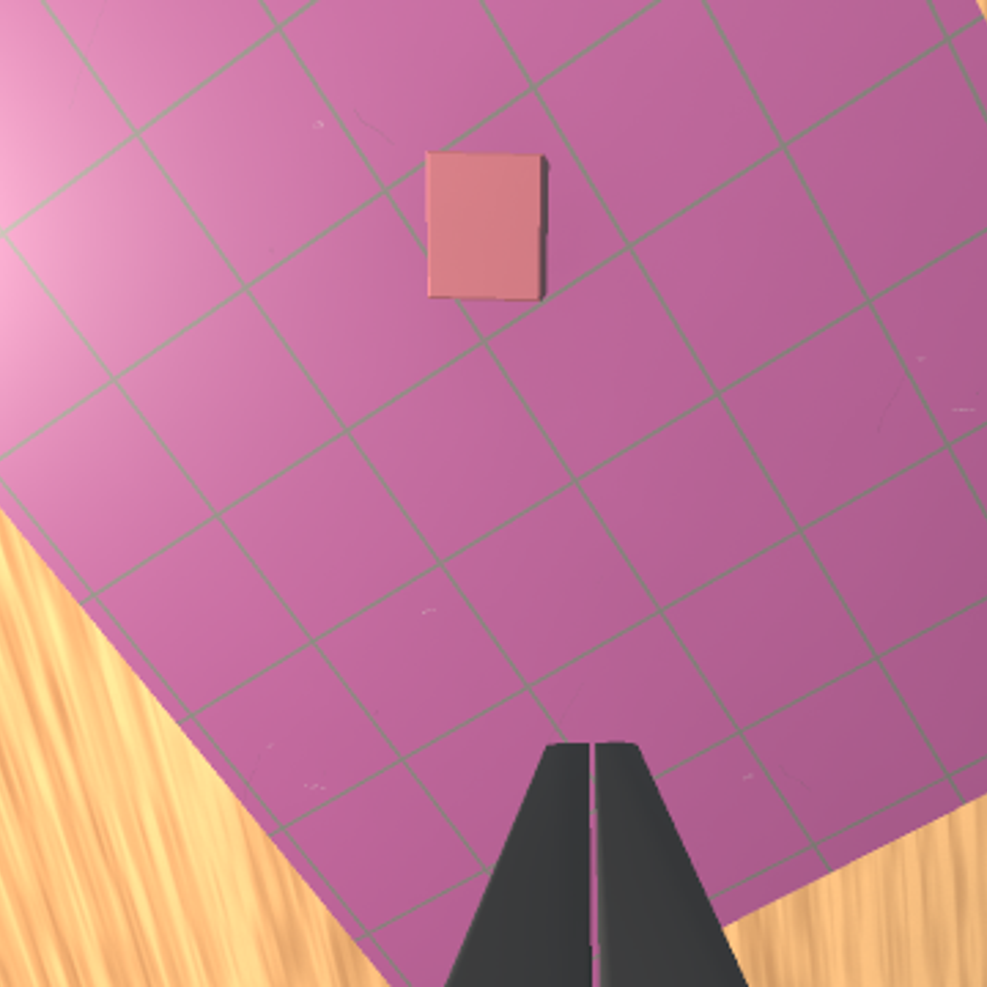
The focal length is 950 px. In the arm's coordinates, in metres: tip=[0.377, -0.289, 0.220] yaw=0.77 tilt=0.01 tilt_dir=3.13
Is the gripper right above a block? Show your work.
Block: pixel (486, 226)
Going straight down, the gripper lands at: (592, 514)
Gap right in the picture ≈ -0.024 m
Gap up in the picture ≈ 0.083 m
Picture right, in the arm's axes = (cos(yaw), sin(yaw)) = (cos(0.77), sin(0.77)) = (0.718, 0.696)
Picture up, in the arm's axes = (-sin(yaw), cos(yaw)) = (-0.696, 0.718)
Move = gap right × picture right + gap up × picture up = -0.024 × (0.718, 0.696) + 0.083 × (-0.696, 0.718) = (-0.075, 0.043) m
Goal = tip + move = (0.377, -0.289) + (-0.075, 0.043) = (0.302, -0.246) m
Length of the move = √((-0.075)² + 0.043²) = 0.086 m
Lined up (within 0.02 m)? 0.086 ≥ 0.02, so no
